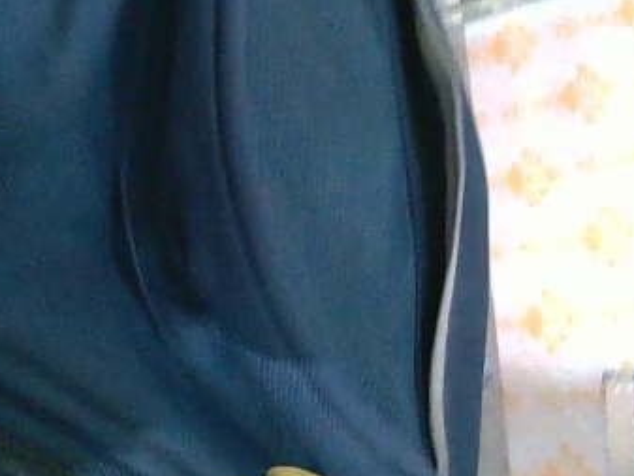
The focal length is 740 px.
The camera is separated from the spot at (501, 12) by 31 in.
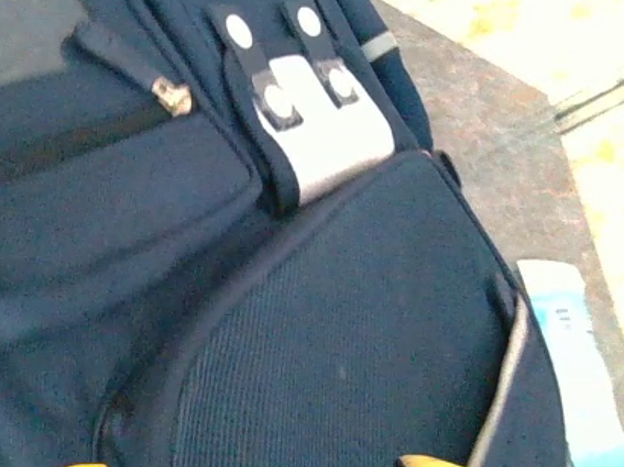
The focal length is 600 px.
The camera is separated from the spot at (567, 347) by 20 in.
